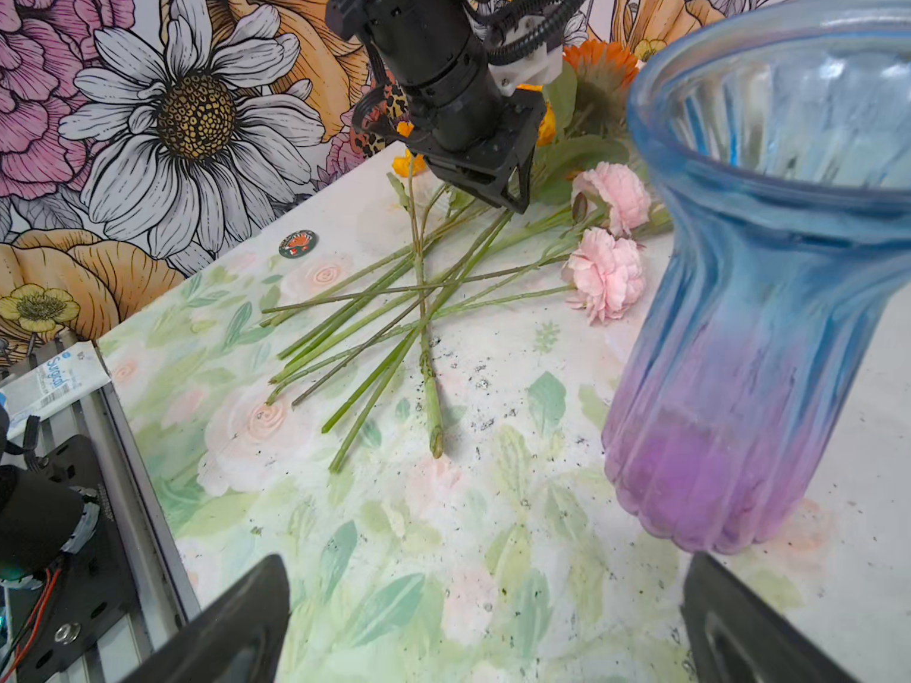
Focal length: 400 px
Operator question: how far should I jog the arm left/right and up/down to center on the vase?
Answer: right: 0.117 m / up: 0.085 m
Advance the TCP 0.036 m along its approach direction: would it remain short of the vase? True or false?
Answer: true
